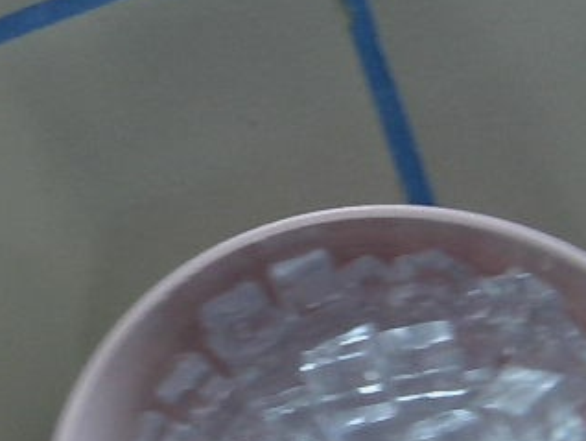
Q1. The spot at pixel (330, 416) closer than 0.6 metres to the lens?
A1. yep

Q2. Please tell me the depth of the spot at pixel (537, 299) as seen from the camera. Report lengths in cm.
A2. 27.0 centimetres

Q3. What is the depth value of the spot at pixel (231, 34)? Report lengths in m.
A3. 0.334 metres

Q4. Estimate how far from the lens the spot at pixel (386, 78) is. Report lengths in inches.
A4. 13.1 inches

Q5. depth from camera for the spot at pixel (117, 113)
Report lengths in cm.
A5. 33.6 centimetres

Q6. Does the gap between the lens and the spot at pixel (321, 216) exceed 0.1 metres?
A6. yep

